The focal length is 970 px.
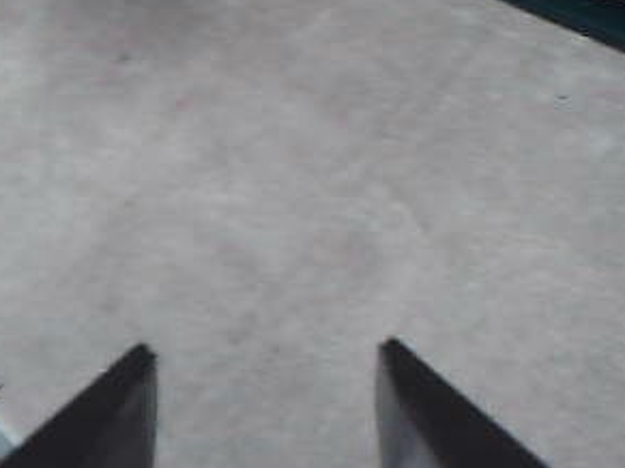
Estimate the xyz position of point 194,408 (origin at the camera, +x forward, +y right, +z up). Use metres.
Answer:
(0.361, -0.043, -0.064)

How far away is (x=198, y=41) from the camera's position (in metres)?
0.431

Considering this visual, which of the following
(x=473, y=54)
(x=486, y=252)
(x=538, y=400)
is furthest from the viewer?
(x=473, y=54)

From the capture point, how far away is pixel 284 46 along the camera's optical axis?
1.366 feet

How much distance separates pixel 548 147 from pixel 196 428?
166mm

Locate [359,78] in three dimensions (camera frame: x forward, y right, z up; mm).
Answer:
(399, 20, 65)

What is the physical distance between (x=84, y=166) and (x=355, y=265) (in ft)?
0.442

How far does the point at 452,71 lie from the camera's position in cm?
38.9

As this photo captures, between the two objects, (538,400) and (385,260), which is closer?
(538,400)

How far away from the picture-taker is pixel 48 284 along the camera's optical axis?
0.401m

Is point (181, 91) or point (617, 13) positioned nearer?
point (617, 13)

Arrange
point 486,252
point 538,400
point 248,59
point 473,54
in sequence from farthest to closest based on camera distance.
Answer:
point 248,59 > point 473,54 > point 486,252 > point 538,400

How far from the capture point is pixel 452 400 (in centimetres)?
10.7

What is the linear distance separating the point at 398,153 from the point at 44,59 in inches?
7.33

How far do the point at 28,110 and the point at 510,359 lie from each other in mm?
247

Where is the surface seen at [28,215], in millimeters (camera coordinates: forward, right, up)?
(419, -124, 8)

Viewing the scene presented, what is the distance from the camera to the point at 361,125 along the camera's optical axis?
0.390 m

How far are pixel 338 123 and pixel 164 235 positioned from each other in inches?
3.33

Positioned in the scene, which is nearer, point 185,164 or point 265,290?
point 265,290

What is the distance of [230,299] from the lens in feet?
1.228

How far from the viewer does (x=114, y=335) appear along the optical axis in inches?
15.03

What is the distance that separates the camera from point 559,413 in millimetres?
326
